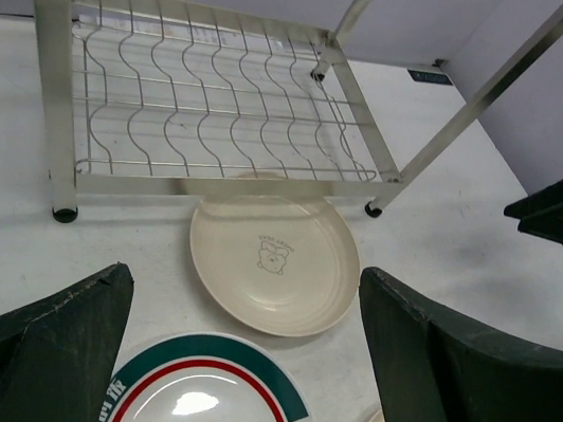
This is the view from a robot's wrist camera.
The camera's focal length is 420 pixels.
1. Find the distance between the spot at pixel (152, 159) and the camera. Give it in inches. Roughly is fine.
19 in
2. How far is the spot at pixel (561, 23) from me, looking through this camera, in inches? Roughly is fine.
14 in
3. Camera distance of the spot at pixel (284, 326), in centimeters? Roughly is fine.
42 cm
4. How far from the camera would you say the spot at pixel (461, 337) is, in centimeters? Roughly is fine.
8 cm
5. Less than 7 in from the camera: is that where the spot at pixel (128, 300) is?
Yes
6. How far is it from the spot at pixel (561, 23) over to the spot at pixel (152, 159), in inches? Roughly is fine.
16 in
